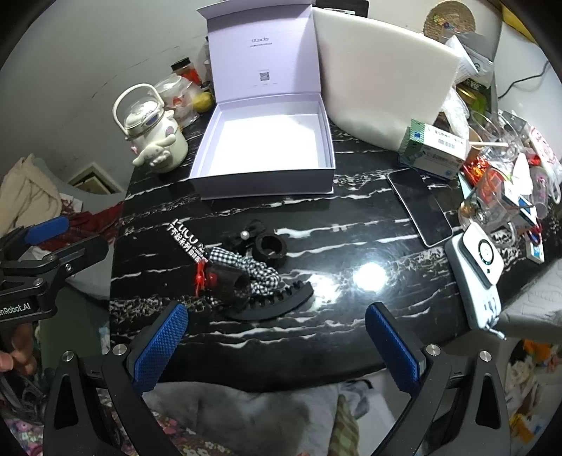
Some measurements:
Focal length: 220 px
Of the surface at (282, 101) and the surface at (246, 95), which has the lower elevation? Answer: the surface at (282, 101)
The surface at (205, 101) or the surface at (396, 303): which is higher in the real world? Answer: the surface at (205, 101)
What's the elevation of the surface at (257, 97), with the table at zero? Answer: approximately 5.8 centimeters
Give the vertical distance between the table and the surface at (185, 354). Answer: approximately 0.0 centimeters
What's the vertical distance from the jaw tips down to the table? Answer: approximately 15.4 centimeters
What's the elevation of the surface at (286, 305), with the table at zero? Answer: approximately 1.7 centimeters
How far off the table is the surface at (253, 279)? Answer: approximately 2.9 centimeters
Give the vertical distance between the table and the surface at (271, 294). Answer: approximately 1.6 centimeters
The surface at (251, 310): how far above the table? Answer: approximately 1.5 centimeters
